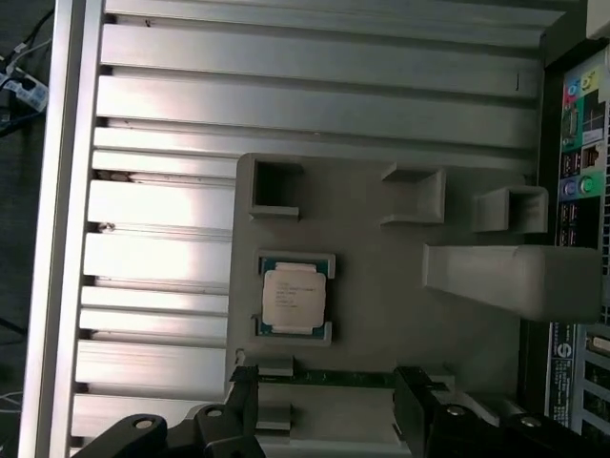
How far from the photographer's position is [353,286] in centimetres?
27.6

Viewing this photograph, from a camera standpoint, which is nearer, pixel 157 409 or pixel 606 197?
pixel 606 197

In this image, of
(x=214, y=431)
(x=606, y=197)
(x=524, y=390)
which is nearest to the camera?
(x=214, y=431)

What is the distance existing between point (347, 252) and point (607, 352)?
0.178 m

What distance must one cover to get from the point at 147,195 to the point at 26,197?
3.463 feet

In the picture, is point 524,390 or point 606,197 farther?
point 524,390

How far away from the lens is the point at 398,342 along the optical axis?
0.276m

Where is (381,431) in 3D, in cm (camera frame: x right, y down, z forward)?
(5.7, 14.6, 27.5)

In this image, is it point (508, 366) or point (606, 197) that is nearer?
point (606, 197)

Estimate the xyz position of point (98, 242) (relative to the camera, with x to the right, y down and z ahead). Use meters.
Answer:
(-0.154, 0.007, 0.279)

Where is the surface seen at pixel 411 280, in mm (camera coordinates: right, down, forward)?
(78, 34, 278)

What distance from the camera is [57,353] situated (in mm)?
277

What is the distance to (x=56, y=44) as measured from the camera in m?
0.279

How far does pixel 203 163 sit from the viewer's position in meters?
0.282

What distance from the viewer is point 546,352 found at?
26.9 cm

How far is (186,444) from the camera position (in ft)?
0.318

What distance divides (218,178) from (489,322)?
0.228m

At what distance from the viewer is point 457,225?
0.279m

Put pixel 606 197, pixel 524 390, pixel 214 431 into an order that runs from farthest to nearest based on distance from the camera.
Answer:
pixel 524 390, pixel 606 197, pixel 214 431

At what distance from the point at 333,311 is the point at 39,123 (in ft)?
3.890

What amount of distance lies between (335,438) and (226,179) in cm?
20.7

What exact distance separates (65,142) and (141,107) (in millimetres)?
63

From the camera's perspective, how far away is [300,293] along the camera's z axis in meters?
0.261
